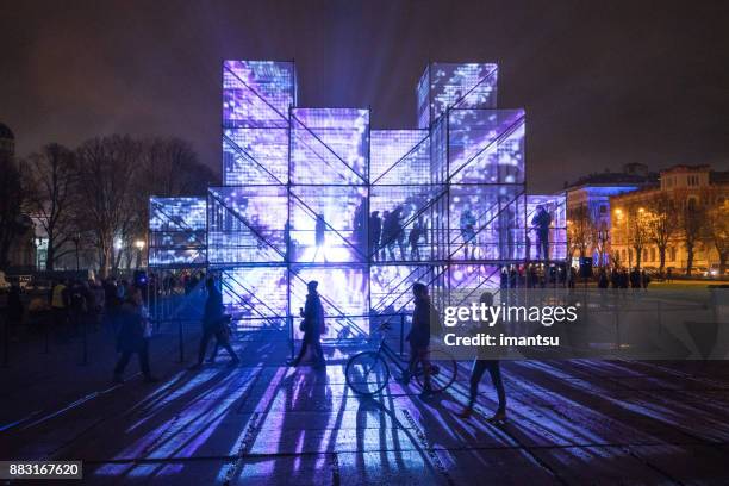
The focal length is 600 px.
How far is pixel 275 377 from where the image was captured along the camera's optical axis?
40.1 feet

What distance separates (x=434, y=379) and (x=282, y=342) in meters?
6.88

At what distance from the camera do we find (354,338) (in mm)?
16906

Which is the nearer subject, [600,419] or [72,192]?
[600,419]

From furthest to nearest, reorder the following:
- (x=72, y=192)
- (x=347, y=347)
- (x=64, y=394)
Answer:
(x=72, y=192) → (x=347, y=347) → (x=64, y=394)

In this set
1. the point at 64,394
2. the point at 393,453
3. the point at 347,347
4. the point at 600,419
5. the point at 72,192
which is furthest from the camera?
the point at 72,192

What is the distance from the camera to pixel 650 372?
12523mm

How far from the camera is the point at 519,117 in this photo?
1842 centimetres

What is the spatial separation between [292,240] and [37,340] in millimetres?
8912

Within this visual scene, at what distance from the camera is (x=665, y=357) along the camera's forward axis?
14.4 metres

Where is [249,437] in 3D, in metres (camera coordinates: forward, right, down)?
(7.84, -1.50, 2.53)

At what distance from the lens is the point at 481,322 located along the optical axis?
29.7 ft

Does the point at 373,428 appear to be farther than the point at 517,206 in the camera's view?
No

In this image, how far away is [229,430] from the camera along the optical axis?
8164mm

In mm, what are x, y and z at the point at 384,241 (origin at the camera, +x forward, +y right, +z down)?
(17828, 582, -53)

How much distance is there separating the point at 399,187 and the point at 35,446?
1300 centimetres

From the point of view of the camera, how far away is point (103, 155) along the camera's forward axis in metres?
47.7

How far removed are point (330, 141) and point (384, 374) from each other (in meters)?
9.60

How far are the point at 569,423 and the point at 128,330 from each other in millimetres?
8199

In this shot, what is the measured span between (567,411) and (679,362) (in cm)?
622

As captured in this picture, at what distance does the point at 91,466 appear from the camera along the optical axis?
6.74 meters

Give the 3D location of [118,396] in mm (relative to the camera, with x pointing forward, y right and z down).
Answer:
(10555, -4310, 2682)

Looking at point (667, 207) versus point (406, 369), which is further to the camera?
point (667, 207)
